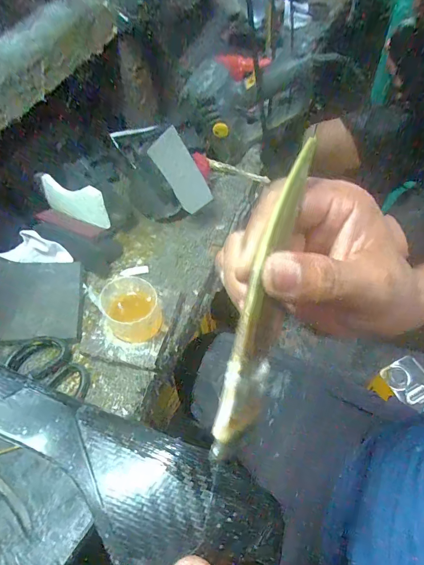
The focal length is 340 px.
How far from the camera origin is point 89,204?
0.546 m

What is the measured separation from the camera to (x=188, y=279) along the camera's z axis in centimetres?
52.2

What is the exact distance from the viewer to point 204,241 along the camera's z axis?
0.571m

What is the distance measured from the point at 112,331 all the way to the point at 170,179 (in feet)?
0.783

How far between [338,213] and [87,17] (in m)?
0.617

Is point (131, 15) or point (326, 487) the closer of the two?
point (326, 487)

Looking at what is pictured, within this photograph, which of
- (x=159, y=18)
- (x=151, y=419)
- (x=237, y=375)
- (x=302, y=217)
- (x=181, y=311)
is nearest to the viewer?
(x=237, y=375)

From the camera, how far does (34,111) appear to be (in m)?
0.602

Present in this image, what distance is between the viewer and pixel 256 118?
0.683 m

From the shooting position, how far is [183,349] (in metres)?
0.463

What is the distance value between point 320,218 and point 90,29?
615 mm

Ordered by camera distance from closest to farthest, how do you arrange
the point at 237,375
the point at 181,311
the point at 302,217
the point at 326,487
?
the point at 237,375
the point at 302,217
the point at 326,487
the point at 181,311

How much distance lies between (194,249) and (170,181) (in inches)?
3.85

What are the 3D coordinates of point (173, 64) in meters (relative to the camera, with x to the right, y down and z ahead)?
(-0.053, -0.333, 0.668)

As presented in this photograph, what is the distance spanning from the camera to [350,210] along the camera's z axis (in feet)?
0.571

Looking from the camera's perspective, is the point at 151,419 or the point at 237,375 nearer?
the point at 237,375

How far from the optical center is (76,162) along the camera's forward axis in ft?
2.061

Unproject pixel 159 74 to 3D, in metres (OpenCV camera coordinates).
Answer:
(-0.077, -0.321, 0.675)

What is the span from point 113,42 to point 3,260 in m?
0.385

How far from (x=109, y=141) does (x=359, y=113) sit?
42.6cm

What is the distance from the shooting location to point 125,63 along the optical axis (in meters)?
0.676

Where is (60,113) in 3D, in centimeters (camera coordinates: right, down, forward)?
(-22.4, -23.9, 63.4)

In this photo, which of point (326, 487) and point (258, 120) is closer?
point (326, 487)
